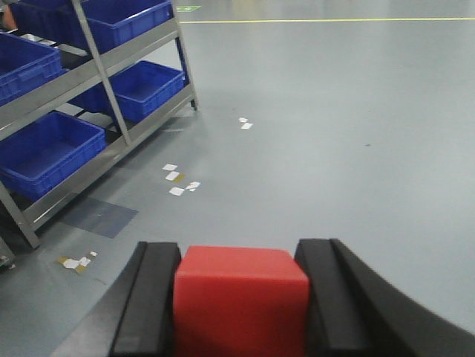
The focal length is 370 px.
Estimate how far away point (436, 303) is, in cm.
114.8
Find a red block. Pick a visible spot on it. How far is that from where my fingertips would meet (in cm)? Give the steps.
Where the fingertips would meet: pixel (237, 258), depth ≈ 12.0 cm
Red block: pixel (241, 297), depth ≈ 9.4 cm
Forward = object depth - fingertip depth = 9.4 - 12.0 = -2.6 cm
Right of the fingertips ≈ 0.1 cm
Down from the fingertips ≈ 0.3 cm
Total distance = √(forward² + right² + down²) = √((-2.6)² + 0.1² + 0.3²) = 2.6 cm
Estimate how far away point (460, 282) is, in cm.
118.6
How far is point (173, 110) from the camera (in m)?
2.144
